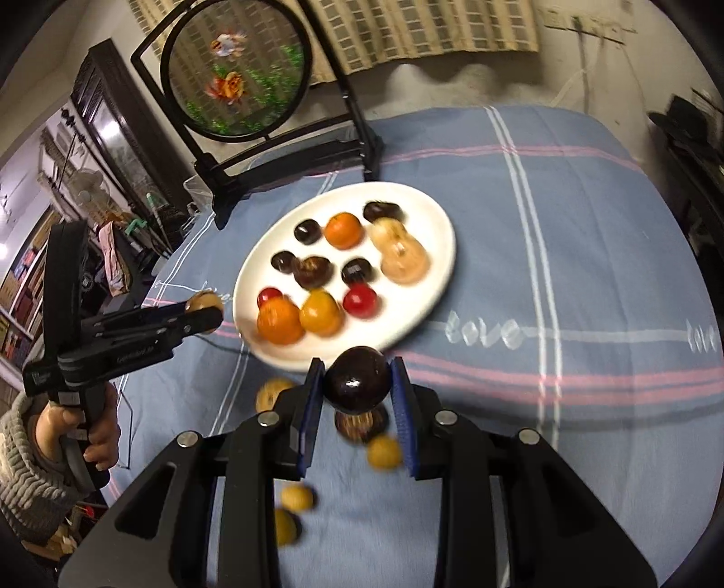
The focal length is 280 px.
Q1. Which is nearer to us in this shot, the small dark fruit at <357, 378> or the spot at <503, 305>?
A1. small dark fruit at <357, 378>

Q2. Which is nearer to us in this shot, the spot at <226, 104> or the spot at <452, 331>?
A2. spot at <452, 331>

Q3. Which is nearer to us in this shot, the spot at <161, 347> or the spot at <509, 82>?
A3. spot at <161, 347>

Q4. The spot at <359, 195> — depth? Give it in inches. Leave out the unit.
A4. 13.9

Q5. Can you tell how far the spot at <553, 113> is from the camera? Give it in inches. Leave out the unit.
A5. 13.5

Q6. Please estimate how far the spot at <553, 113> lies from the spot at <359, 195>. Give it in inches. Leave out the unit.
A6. 16.7

